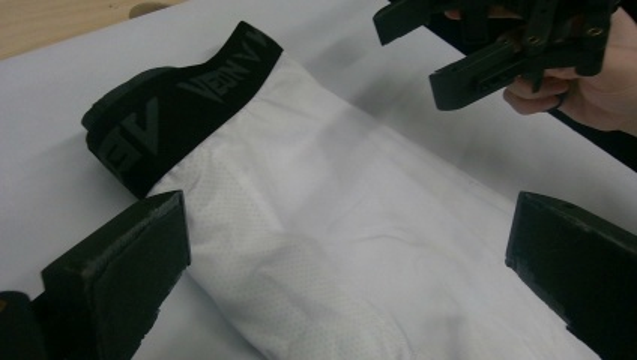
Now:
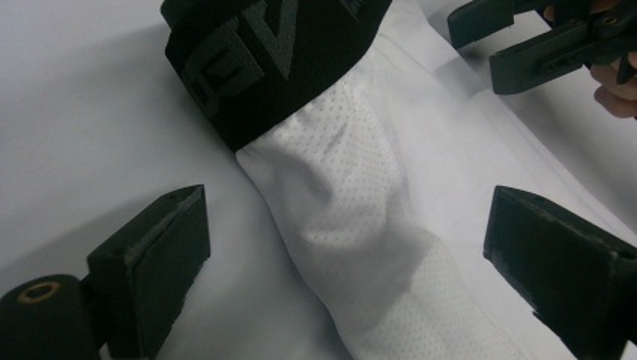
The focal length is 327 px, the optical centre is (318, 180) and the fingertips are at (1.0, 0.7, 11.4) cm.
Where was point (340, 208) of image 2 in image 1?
[202, 228]
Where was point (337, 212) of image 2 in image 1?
[200, 231]
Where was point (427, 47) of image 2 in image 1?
[309, 96]
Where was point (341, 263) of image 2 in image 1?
[212, 264]
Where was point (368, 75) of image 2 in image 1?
[229, 137]
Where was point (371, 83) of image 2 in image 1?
[233, 142]
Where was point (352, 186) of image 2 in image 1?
[207, 213]
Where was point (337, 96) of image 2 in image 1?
[194, 158]
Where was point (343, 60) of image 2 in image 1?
[198, 135]
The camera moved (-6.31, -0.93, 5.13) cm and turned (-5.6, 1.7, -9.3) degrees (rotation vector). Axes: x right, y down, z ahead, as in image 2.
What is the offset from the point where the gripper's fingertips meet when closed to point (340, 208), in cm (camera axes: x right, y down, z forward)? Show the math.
Same point in image 1: (202, 228)
Lens distortion: small
With the camera's turn undone = (202, 228) rotated by (5.6, -1.7, 9.3) degrees = (188, 176)
Disparity in x = 188 − 340 = -152 px
Pixels from centre = 188 − 318 = -130 px
Depth = (focal length × move right − pixels from centre × move ahead) ÷ disparity = (327 × (-6.31) − (-130) × 5.13) ÷ (-152) = (-2063.37 − (-666.9)) ÷ (-152) = -1396.47 ÷ (-152) = 9.2 cm
Right of the camera = (x − centre x) × depth ÷ focal length = (340 − 318) × 9.2 ÷ 327 = 0.6 cm
Down from the camera = (y − centre y) × depth ÷ focal length = (208 − 180) × 9.2 ÷ 327 = 0.8 cm
Offset = (right, down, depth) − fingertips = (0.6, 0.8, 9.2) − (1.0, 0.7, 11.4) = (-0.4, 0.1, -2.2) cm
Would closing now pinch that exact spot? yes
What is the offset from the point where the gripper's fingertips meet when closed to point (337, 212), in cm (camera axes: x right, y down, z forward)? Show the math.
Same point in image 1: (200, 231)
Lens distortion: small
With the camera's turn undone = (200, 231) rotated by (5.6, -1.7, 9.3) degrees = (186, 179)
Disparity in x = 186 − 337 = -151 px
Pixels from centre = 186 − 318 = -132 px
Depth = (focal length × move right − pixels from centre × move ahead) ÷ disparity = (327 × (-6.31) − (-132) × 5.13) ÷ (-151) = (-2063.37 − (-677.16)) ÷ (-151) = -1386.21 ÷ (-151) = 9.2 cm
Right of the camera = (x − centre x) × depth ÷ focal length = (337 − 318) × 9.2 ÷ 327 = 0.5 cm
Down from the camera = (y − centre y) × depth ÷ focal length = (212 − 180) × 9.2 ÷ 327 = 0.9 cm
Offset = (right, down, depth) − fingertips = (0.5, 0.9, 9.2) − (1.0, 0.7, 11.4) = (-0.5, 0.2, -2.2) cm
Would closing now pinch that exact spot? yes
